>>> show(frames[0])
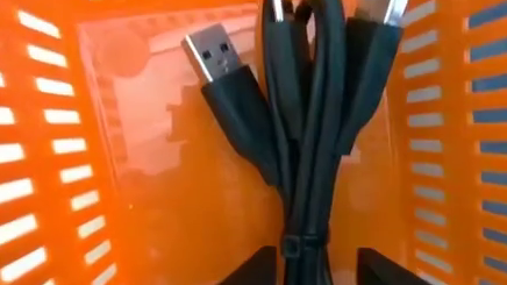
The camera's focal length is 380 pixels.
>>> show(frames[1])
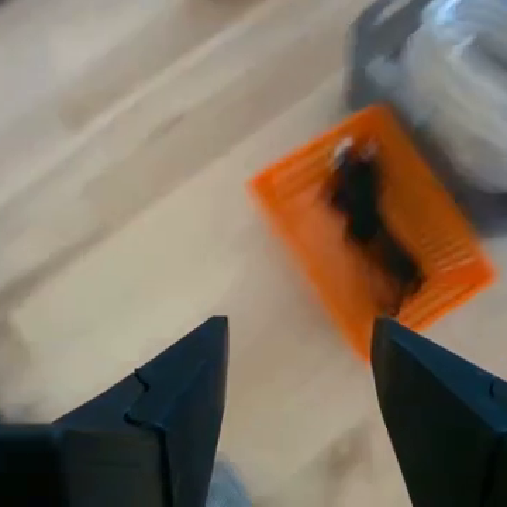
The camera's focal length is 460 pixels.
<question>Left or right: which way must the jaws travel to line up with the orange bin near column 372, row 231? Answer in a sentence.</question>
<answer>Relative to my fingers, the orange bin near column 372, row 231 is on my right.</answer>
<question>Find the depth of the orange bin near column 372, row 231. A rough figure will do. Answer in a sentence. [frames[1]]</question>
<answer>Seen from the camera, the orange bin near column 372, row 231 lies at a depth of 360 mm.</answer>
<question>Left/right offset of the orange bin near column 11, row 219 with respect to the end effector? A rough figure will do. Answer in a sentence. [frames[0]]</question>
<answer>Lining my fingers up with the orange bin near column 11, row 219 takes a sideways move of 65 mm left.</answer>
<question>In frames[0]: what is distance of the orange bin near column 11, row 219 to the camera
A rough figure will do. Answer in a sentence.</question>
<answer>The orange bin near column 11, row 219 lies at roughly 76 mm from the camera.</answer>
